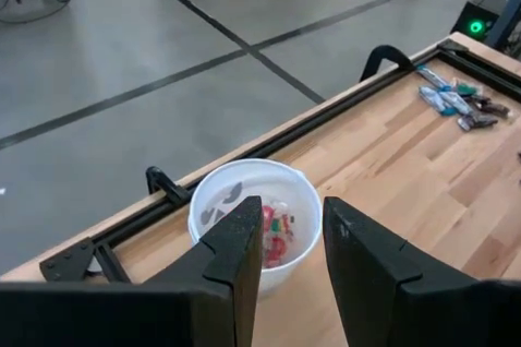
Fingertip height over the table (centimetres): 35.5
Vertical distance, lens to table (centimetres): 44.8
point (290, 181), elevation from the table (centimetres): 10.0
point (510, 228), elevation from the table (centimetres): 0.0
